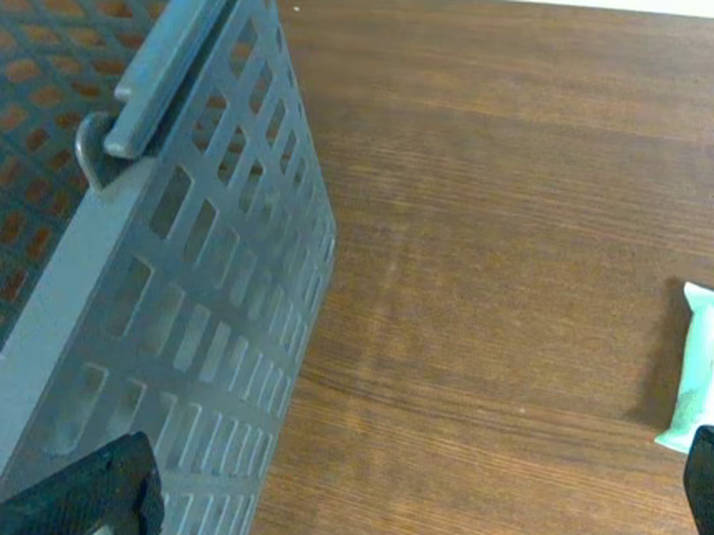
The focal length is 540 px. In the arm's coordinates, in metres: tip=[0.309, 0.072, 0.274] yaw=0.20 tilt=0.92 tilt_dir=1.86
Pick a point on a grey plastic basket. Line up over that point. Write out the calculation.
Grey plastic basket: pixel (153, 267)
Going straight down, the gripper lands at: (475, 513)
Offset right in the image ~ -0.099 m
Offset up in the image ~ 0.069 m
Image right, in the arm's axes = (cos(yaw), sin(yaw)) = (cos(0.20), sin(0.20)) = (0.980, 0.199)
Image up, in the arm's axes = (-sin(yaw), cos(yaw)) = (-0.199, 0.980)
Move = offset right * image right + offset up * image up = -0.099 * (0.980, 0.199) + 0.069 * (-0.199, 0.980) = (-0.111, 0.048) m
New position = tip + move = (0.309, 0.072) + (-0.111, 0.048) = (0.198, 0.120) m
Distance to move = sqrt((-0.111)**2 + 0.048**2) = 0.121 m
Already lined up (within 0.02 m)? 0.121 >= 0.02, so no
